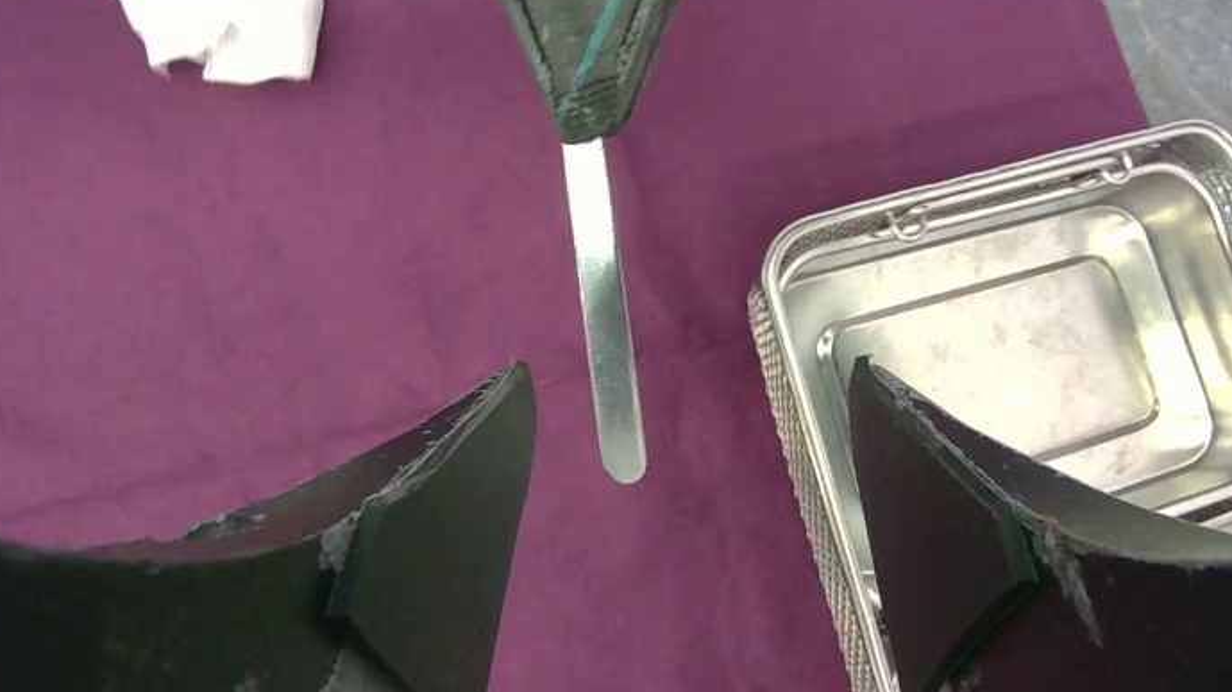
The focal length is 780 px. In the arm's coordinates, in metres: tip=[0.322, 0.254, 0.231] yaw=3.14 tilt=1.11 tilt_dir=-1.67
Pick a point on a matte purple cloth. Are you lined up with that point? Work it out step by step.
Matte purple cloth: pixel (253, 263)
Where the gripper would land if lowered vertically: (602, 428)
Gap right in the image: about -0.156 m
Gap up in the image: about 0.071 m
Image right, in the arm's axes = (cos(yaw), sin(yaw)) = (cos(3.14), sin(3.14)) = (-1.000, 0.002)
Image up, in the arm's axes = (-sin(yaw), cos(yaw)) = (-0.002, -1.000)
Move = gap right * image right + gap up * image up = -0.156 * (-1.000, 0.002) + 0.071 * (-0.002, -1.000) = (0.156, -0.071) m
New position = tip + move = (0.322, 0.254) + (0.156, -0.071) = (0.478, 0.183) m
Length of the move = sqrt(0.156^2 + (-0.071)^2) = 0.171 m
Lined up (within 0.02 m)? 0.171 >= 0.02, so no
